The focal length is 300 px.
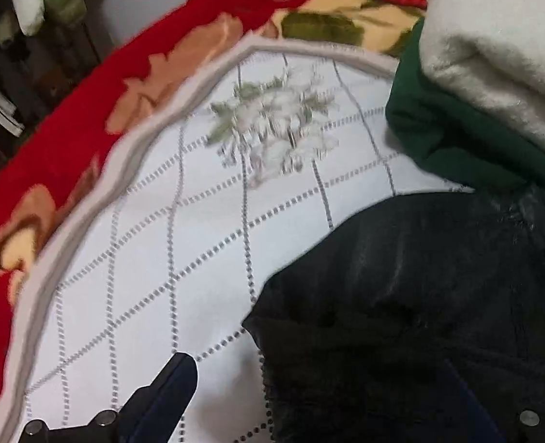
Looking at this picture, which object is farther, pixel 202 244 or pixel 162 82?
pixel 162 82

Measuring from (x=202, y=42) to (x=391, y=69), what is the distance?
28.8 centimetres

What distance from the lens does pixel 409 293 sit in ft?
0.560

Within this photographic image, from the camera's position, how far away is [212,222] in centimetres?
23.6

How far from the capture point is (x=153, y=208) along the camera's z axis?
0.251 metres

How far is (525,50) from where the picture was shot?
0.428 feet

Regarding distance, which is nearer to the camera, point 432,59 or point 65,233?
point 432,59

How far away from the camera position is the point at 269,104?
310 mm

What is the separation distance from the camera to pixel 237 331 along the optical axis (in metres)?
0.188

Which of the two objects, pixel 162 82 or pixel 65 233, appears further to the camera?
pixel 162 82

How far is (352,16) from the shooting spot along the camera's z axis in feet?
1.441

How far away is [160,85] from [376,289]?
36.3 centimetres

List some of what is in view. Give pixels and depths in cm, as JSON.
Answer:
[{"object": "black leather jacket", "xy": [448, 328], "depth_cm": 15.6}, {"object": "red flowered blanket", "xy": [85, 100], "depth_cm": 36.8}, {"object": "green varsity jacket", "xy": [473, 144], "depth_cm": 20.8}, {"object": "white quilted mat", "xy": [168, 250], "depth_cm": 22.7}]

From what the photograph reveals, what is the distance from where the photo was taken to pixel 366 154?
25.9cm

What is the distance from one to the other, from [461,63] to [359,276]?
0.581ft

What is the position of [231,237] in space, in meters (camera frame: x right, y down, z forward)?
(-0.031, 0.012, 0.226)

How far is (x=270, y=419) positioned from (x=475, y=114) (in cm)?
26.9

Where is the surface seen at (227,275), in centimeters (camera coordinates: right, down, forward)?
(-3.3, 3.8, 21.1)
